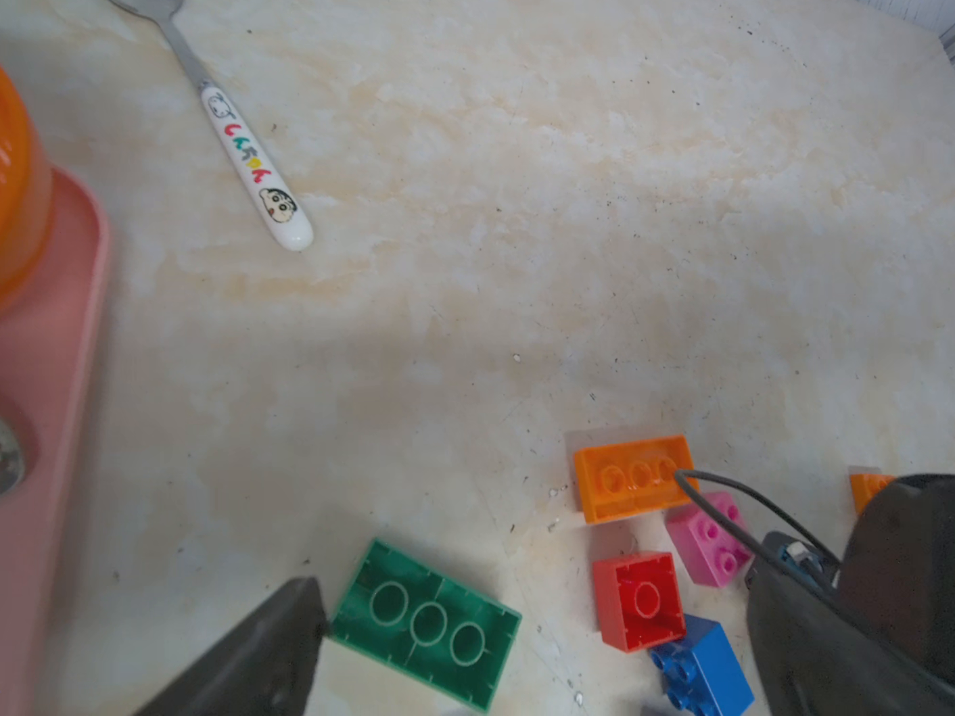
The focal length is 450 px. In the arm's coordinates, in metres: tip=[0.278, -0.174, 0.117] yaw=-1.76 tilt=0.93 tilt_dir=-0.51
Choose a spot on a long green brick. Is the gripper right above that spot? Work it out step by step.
Long green brick: at (427, 622)
Spot straight below the gripper: (434, 568)
Error right in the picture ≈ -0.001 m
Error up in the picture ≈ -0.017 m
Picture right, in the arm's axes = (cos(yaw), sin(yaw)) = (cos(-1.76), sin(-1.76)) = (-0.188, -0.982)
Picture up, in the arm's axes = (-sin(yaw), cos(yaw)) = (0.982, -0.188)
Move = error right · picture right + error up · picture up = -0.001 · (-0.188, -0.982) + (-0.017) · (0.982, -0.188) = (-0.017, 0.004) m
New position = tip + move = (0.278, -0.174) + (-0.017, 0.004) = (0.261, -0.170) m
Distance to move = √((-0.017)² + 0.004²) = 0.017 m
Lined up (within 0.02 m)? 0.017 < 0.02, so yes
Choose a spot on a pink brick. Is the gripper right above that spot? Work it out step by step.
Pink brick: at (708, 548)
Spot straight below the gripper: (434, 568)
Error right in the picture ≈ 0.131 m
Error up in the picture ≈ 0.006 m
Picture right, in the arm's axes = (cos(yaw), sin(yaw)) = (cos(-1.76), sin(-1.76)) = (-0.188, -0.982)
Picture up, in the arm's axes = (-sin(yaw), cos(yaw)) = (0.982, -0.188)
Move = error right · picture right + error up · picture up = 0.131 · (-0.188, -0.982) + 0.006 · (0.982, -0.188) = (-0.019, -0.130) m
New position = tip + move = (0.278, -0.174) + (-0.019, -0.130) = (0.259, -0.304) m
Distance to move = √((-0.019)² + (-0.130)²) = 0.131 m
Lined up (within 0.02 m)? 0.131 ≥ 0.02, so no
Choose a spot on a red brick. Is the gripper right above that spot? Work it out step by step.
Red brick: at (636, 600)
Spot straight below the gripper: (434, 568)
Error right in the picture ≈ 0.089 m
Error up in the picture ≈ -0.013 m
Picture right, in the arm's axes = (cos(yaw), sin(yaw)) = (cos(-1.76), sin(-1.76)) = (-0.188, -0.982)
Picture up, in the arm's axes = (-sin(yaw), cos(yaw)) = (0.982, -0.188)
Move = error right · picture right + error up · picture up = 0.089 · (-0.188, -0.982) + (-0.013) · (0.982, -0.188) = (-0.029, -0.085) m
New position = tip + move = (0.278, -0.174) + (-0.029, -0.085) = (0.249, -0.259) m
Distance to move = √((-0.029)² + (-0.085)²) = 0.090 m
Lined up (within 0.02 m)? 0.090 ≥ 0.02, so no
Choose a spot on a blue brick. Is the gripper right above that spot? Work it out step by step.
Blue brick: at (704, 666)
Spot straight below the gripper: (434, 568)
Error right in the picture ≈ 0.110 m
Error up in the picture ≈ -0.035 m
Picture right, in the arm's axes = (cos(yaw), sin(yaw)) = (cos(-1.76), sin(-1.76)) = (-0.188, -0.982)
Picture up, in the arm's axes = (-sin(yaw), cos(yaw)) = (0.982, -0.188)
Move = error right · picture right + error up · picture up = 0.110 · (-0.188, -0.982) + (-0.035) · (0.982, -0.188) = (-0.055, -0.101) m
New position = tip + move = (0.278, -0.174) + (-0.055, -0.101) = (0.223, -0.275) m
Distance to move = √((-0.055)² + (-0.101)²) = 0.115 m
Lined up (within 0.02 m)? 0.115 ≥ 0.02, so no
